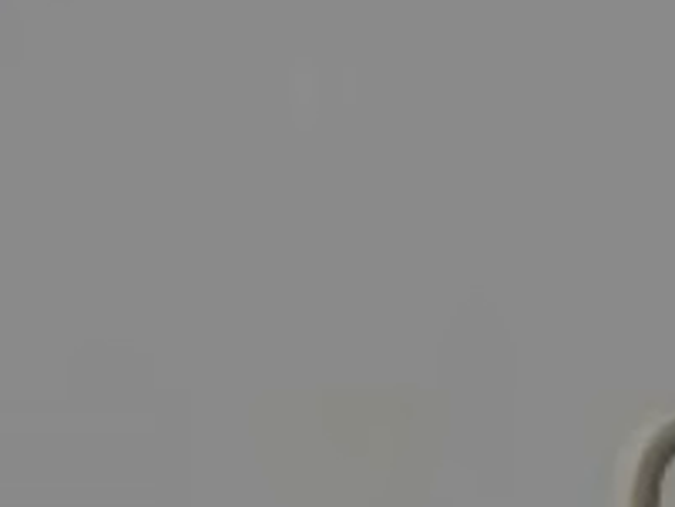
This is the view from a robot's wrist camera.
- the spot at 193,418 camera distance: 570 mm
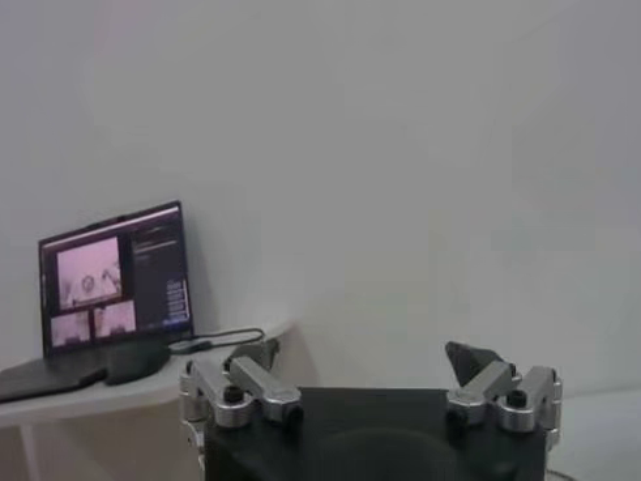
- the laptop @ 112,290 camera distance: 879 mm
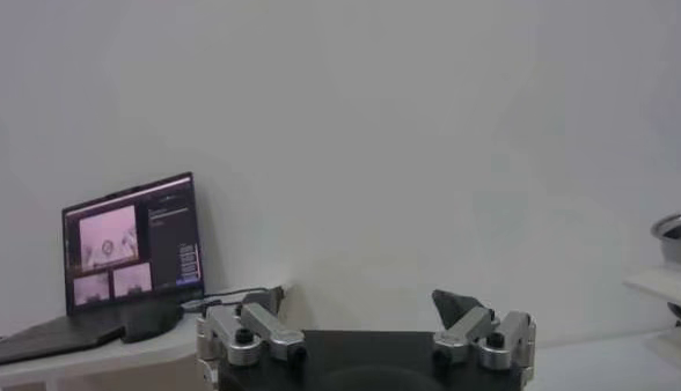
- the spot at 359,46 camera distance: 739 mm
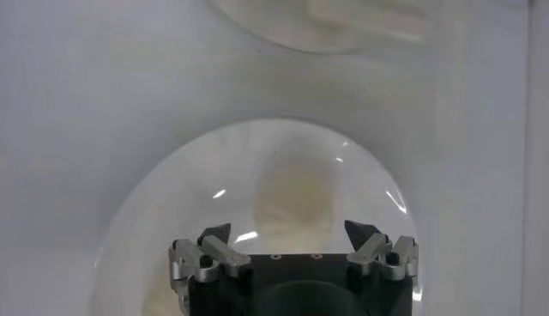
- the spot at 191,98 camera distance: 261 mm
